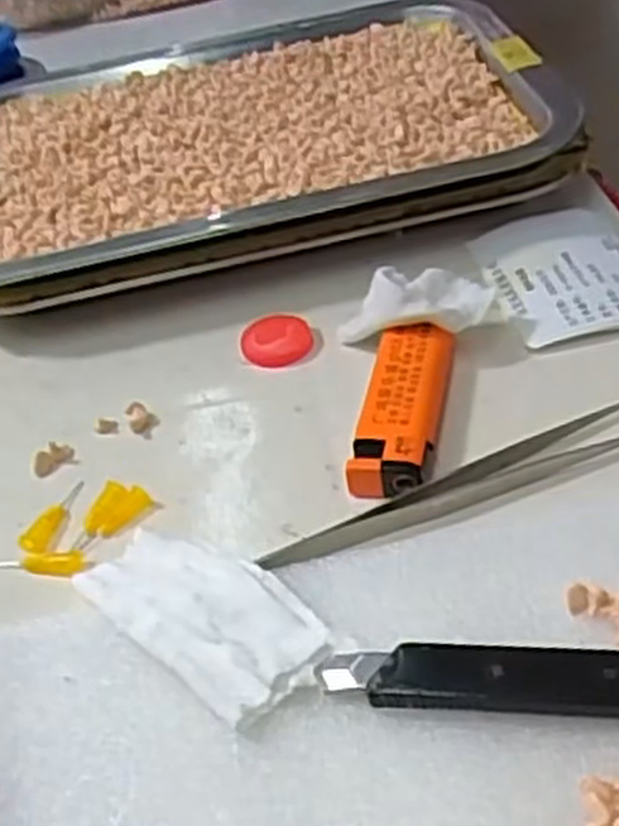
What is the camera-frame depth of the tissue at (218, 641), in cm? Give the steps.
Edges: (132, 536), (306, 685)
Physical span across the view ≈ 6.1 cm
Span in pixels = √((306 - 132)² + (685 - 536)²) = 229 px
Focal length ≈ 1000 px
Depth = focal length × physical span / span in pixels = 1000 × 6.1 / 229 = 26.6 cm
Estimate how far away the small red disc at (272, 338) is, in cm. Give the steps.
Edges: (239, 341), (315, 341)
Physical span across the view ≈ 2.7 cm
Span in pixels = 315 - 239 = 76 px
Depth = focal length × physical span / span in pixels = 1000 × 2.7 / 76 = 35.5 cm
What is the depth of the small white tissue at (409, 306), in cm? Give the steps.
Edges: (338, 328), (500, 309)
Physical span across the view ≈ 5.5 cm
Span in pixels = √((500 - 338)² + (328 - 309)²) = 163 px
Depth = focal length × physical span / span in pixels = 1000 × 5.5 / 163 = 33.7 cm
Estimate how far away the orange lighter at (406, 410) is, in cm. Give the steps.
Edges: (426, 323), (380, 499)
Physical span across the view ≈ 5.7 cm
Span in pixels = √((426 - 380)² + (499 - 323)²) = 182 px
Depth = focal length × physical span / span in pixels = 1000 × 5.7 / 182 = 31.3 cm
